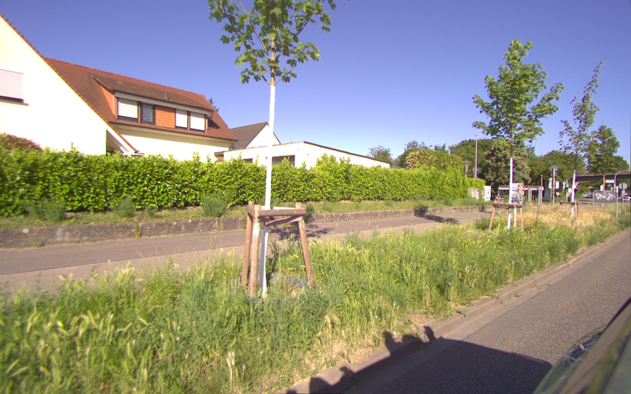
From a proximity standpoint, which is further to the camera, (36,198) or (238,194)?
(238,194)

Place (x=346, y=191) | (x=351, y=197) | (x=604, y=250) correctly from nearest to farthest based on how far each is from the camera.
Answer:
(x=604, y=250) < (x=351, y=197) < (x=346, y=191)

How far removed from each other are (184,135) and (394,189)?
1253 centimetres

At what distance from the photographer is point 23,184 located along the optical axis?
6850mm

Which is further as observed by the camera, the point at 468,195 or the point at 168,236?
the point at 468,195

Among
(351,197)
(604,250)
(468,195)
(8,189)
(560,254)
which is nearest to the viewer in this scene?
(8,189)

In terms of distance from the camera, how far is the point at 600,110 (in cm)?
1490

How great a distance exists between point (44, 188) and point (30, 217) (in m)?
0.76

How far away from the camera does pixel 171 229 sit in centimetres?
801

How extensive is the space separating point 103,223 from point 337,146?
11.8 m

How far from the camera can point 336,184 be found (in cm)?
1447

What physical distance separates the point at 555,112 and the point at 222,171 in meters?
9.65

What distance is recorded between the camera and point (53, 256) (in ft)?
17.8

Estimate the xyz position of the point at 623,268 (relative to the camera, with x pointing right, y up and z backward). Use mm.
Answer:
(6592, -1532, -6896)

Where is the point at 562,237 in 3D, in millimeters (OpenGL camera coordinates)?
(6192, -1056, -8030)

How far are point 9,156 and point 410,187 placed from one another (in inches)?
682

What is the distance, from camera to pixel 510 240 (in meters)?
7.56

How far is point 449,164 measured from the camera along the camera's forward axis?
26.9 m

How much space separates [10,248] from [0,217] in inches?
45.4

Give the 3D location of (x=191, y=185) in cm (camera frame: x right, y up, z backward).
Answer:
(-353, 23, -959)

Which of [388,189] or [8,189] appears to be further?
[388,189]

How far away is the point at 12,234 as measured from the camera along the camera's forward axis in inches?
240

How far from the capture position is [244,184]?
1090 centimetres
